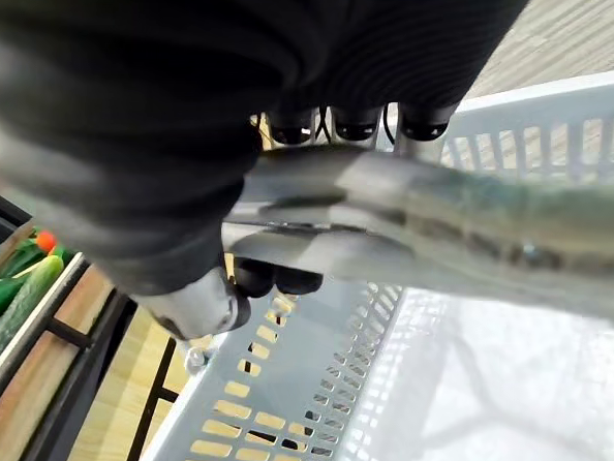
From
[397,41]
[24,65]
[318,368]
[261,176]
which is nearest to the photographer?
[24,65]

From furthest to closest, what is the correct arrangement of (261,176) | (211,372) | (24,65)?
(211,372)
(261,176)
(24,65)

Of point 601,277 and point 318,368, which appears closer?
point 601,277

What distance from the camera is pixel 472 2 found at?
0.199 ft

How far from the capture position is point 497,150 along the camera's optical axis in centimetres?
23.7

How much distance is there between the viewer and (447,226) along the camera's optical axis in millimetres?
81

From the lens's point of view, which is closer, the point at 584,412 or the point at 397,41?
the point at 397,41

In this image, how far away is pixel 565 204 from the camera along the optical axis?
7.7 cm

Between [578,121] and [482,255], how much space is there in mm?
174

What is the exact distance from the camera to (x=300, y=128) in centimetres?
11.0

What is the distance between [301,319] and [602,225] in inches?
8.12

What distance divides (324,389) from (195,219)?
0.250m

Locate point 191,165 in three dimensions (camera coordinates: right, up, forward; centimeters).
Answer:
(-2.1, 1.1, 5.6)

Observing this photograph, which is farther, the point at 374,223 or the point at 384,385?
the point at 384,385

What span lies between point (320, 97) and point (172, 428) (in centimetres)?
19.3

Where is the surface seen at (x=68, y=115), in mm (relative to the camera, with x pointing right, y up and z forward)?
(-34, 17, 44)

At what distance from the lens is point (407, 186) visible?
3.30 inches

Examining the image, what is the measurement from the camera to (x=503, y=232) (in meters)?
0.078

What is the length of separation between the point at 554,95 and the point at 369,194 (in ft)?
0.570

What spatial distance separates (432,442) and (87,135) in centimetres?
29.6

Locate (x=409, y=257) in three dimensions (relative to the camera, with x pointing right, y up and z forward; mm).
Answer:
(29, -8, 88)

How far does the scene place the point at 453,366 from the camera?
0.867 feet

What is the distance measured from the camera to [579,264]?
7.4 centimetres
